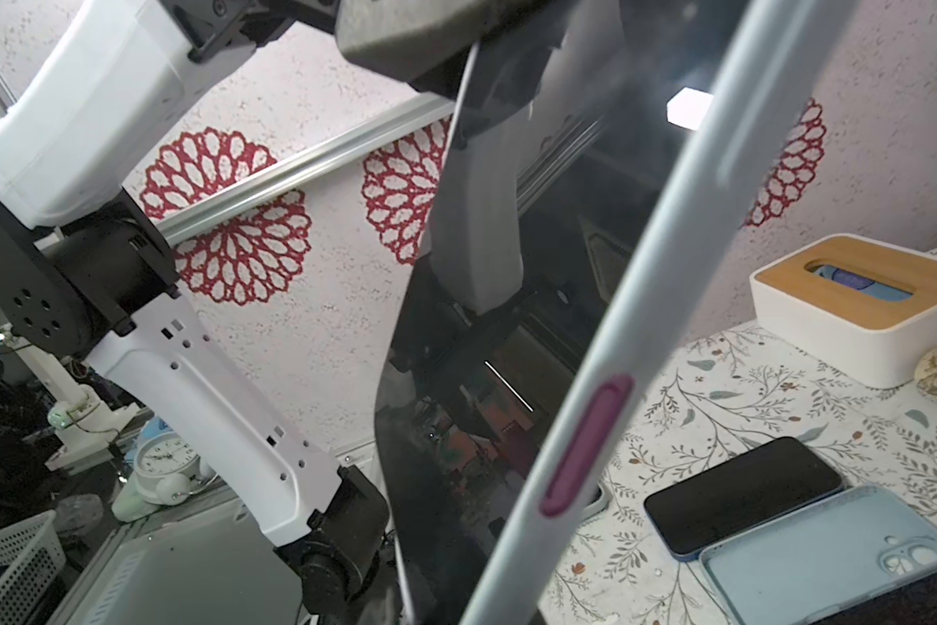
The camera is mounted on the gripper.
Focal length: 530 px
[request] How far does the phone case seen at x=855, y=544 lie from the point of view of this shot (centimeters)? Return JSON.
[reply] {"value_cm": 38.1}
